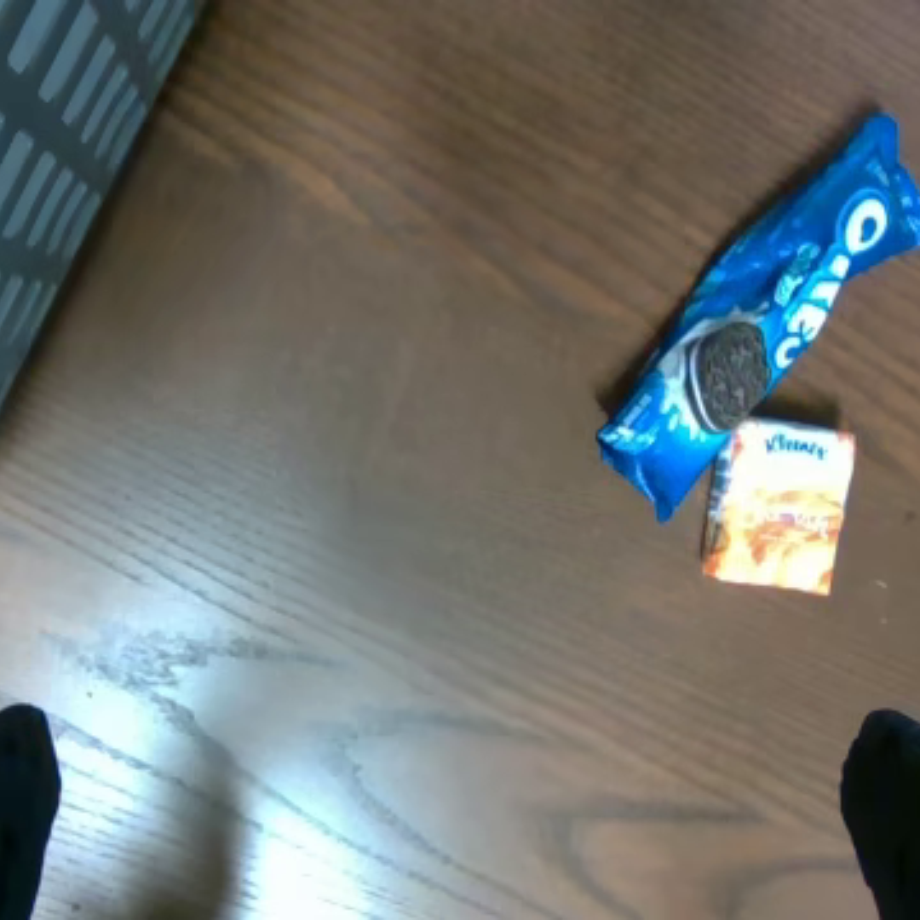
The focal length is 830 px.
- the packet at <852, 221> lateral side: Right
- the packet at <852, 221> distance along gripper axis: 27.6 cm
